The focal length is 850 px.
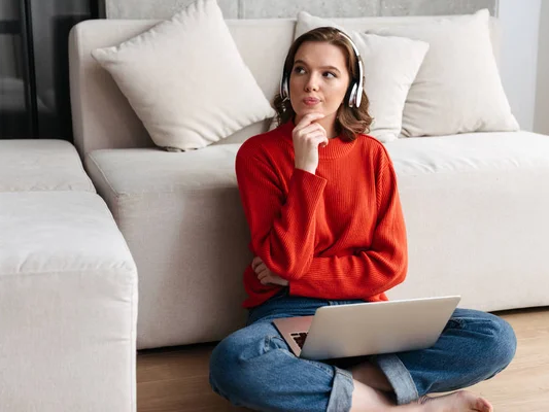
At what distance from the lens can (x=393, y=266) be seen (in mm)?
1751

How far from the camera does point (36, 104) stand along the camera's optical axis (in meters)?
2.97

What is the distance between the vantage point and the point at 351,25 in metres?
2.79

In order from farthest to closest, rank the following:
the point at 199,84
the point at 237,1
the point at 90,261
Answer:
the point at 237,1 > the point at 199,84 > the point at 90,261

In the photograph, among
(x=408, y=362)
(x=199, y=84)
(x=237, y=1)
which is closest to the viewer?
(x=408, y=362)

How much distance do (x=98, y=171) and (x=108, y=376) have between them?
2.87 feet

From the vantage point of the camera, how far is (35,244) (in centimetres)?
147

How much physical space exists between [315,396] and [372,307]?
8.0 inches

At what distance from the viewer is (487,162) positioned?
7.40 feet

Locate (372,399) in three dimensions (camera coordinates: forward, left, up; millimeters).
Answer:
(1625, -187, -368)

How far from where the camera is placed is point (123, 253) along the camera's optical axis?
4.85 feet

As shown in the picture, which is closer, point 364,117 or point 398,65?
point 364,117

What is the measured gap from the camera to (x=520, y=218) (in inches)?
88.8

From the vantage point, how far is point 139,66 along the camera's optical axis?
2380 mm

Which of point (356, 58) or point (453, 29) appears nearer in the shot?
point (356, 58)

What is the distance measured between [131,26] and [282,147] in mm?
945

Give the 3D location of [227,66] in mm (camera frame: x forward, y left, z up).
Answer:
(2482, 138, 406)

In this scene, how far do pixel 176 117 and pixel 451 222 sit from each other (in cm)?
81

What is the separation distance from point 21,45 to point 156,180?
3.87ft

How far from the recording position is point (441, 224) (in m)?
2.18

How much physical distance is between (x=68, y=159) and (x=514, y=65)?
6.48 feet

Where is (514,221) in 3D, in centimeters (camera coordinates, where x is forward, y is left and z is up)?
(225, -64, -4)

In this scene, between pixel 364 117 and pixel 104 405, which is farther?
pixel 364 117
